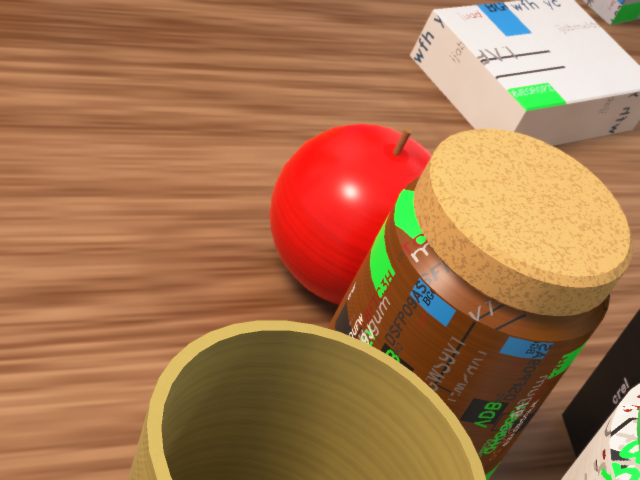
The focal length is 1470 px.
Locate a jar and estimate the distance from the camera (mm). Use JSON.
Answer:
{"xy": [491, 278], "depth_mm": 375}

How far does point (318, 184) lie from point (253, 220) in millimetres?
57

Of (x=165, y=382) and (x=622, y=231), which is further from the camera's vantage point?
(x=622, y=231)

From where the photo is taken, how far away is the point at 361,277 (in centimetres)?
41.4

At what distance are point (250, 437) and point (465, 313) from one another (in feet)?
0.22

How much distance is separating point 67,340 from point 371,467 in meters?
0.15

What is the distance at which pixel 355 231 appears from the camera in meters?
0.48

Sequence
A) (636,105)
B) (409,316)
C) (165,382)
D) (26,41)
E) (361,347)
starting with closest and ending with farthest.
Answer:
(165,382), (361,347), (409,316), (26,41), (636,105)

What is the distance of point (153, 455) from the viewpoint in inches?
11.53

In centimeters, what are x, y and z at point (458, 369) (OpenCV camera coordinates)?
(3.7, 3.4, 39.2)

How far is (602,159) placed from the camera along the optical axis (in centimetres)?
65.2

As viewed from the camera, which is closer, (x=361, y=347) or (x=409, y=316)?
(x=361, y=347)

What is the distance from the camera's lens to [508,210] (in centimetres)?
38.5

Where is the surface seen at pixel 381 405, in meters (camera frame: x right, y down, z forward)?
(0.014, 0.038, 0.341)

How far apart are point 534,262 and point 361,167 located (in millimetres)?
122

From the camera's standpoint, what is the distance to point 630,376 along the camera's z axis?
484 mm

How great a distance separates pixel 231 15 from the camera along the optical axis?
2.054 feet

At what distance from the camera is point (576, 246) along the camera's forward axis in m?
0.39
